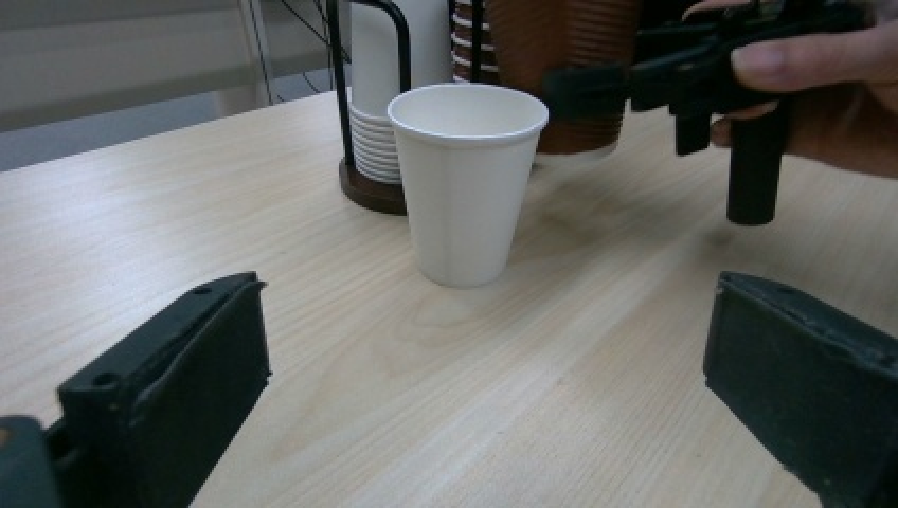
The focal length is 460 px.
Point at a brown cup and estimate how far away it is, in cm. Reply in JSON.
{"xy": [553, 34], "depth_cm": 22.7}
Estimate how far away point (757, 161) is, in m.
0.245
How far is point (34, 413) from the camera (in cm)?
18.3
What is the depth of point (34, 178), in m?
0.337
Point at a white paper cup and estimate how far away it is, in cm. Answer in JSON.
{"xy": [473, 153], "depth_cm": 19.8}
